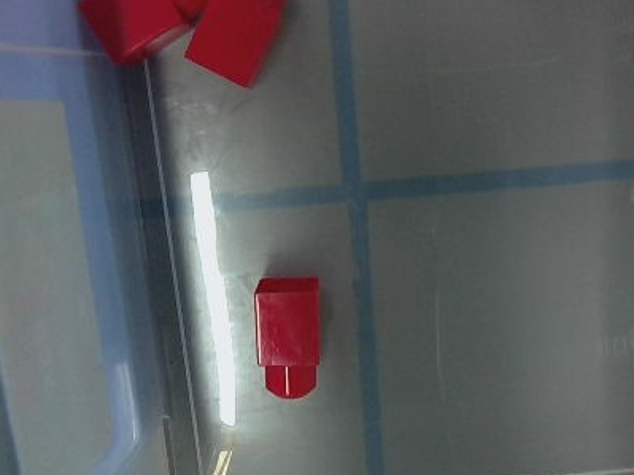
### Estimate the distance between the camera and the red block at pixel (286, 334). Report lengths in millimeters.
approximately 378 millimetres

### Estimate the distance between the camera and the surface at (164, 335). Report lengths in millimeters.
approximately 408 millimetres

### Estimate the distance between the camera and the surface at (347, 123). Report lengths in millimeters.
approximately 378 millimetres

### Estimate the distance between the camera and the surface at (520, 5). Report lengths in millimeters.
approximately 363 millimetres

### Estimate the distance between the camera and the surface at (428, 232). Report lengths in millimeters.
approximately 391 millimetres

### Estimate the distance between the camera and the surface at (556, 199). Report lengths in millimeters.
approximately 386 millimetres

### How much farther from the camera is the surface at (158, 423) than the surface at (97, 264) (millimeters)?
approximately 63 millimetres

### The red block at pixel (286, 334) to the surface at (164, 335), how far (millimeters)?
approximately 74 millimetres

